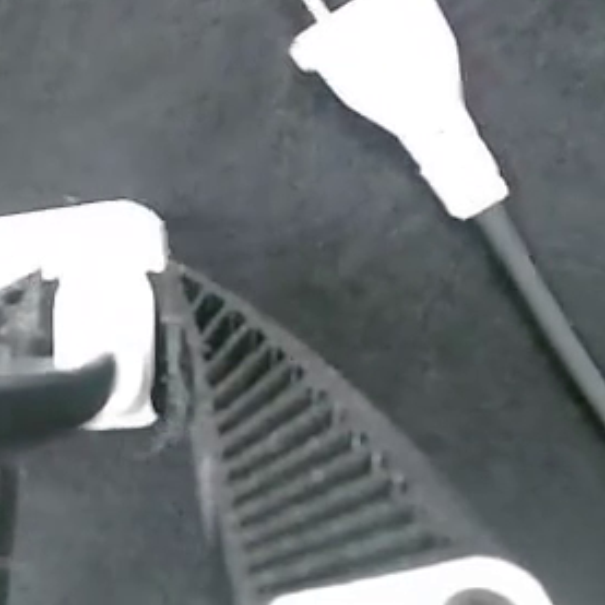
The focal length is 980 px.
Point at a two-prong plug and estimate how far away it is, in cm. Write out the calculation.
Position in the image: (383, 49)
Endpoints: (333, 86), (458, 46)
Apparent size = √((458 - 333)² + (86 - 46)²) = 131 px
Real size ≈ 2.2 cm
Distance from the camera = focal length × real size / apparent size = 980 × 2.2 / 131 = 16.5 cm
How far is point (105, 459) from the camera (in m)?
0.170
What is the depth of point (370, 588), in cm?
8.1
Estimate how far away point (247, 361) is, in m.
0.111
